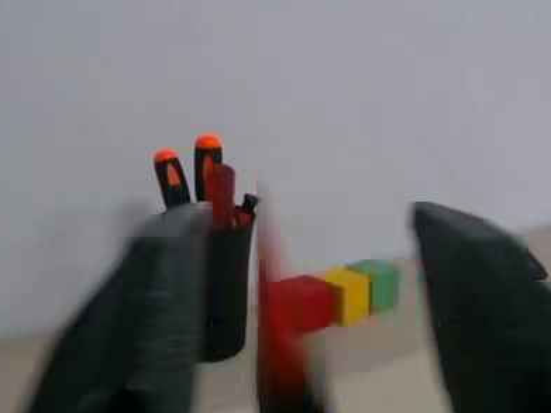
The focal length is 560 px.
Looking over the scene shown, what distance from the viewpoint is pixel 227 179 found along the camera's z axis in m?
0.437

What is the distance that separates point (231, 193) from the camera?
1.466 feet

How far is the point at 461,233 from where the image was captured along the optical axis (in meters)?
0.085

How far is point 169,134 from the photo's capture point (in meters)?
0.560

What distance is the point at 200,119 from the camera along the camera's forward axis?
57.0 centimetres
